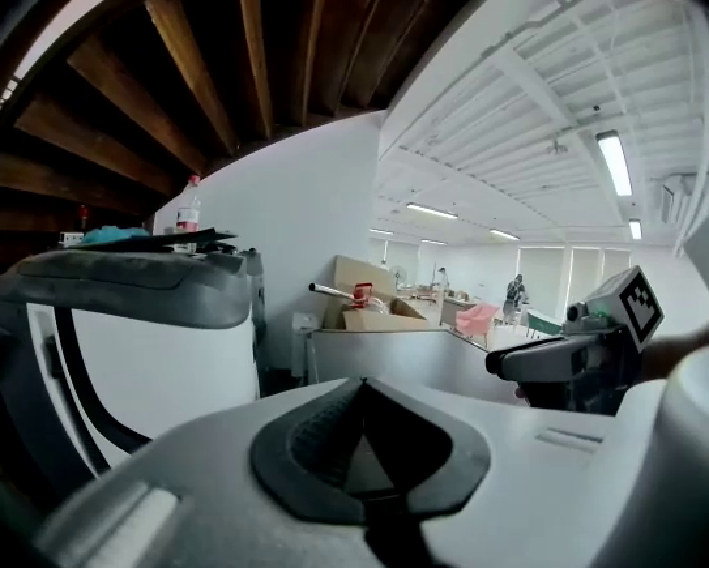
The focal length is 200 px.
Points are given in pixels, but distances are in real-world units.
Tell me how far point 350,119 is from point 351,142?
241mm

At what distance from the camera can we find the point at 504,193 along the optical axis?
2751mm

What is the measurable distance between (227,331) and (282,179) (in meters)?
1.45

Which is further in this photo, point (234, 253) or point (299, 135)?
point (299, 135)

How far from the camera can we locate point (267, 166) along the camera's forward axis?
4.350 ft

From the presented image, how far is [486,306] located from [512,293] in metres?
1.26

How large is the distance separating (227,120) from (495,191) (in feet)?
12.35

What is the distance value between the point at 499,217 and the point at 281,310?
4.93 meters

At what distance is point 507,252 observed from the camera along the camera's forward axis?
4.79 m

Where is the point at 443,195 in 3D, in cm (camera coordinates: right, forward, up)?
(175.6, 350.5, 177.5)

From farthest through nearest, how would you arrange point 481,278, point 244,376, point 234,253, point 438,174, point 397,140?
1. point 481,278
2. point 438,174
3. point 397,140
4. point 234,253
5. point 244,376

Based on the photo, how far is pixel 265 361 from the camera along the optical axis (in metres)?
1.26

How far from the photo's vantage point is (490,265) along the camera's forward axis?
5135 millimetres

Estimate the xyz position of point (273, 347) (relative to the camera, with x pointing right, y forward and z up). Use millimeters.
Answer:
(-689, 1574, -544)

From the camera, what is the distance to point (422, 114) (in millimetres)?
1310

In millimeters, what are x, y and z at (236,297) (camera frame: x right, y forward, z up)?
(-236, 364, -26)

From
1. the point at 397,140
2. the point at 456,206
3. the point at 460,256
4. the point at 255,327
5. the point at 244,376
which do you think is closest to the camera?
the point at 244,376

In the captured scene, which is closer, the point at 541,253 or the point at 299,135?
the point at 299,135

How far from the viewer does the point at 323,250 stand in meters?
1.61

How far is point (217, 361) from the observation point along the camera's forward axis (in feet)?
0.94

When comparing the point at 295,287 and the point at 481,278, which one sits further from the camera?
the point at 481,278

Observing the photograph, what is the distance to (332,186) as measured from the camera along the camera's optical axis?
1.53 metres

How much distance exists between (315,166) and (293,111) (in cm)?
45.5
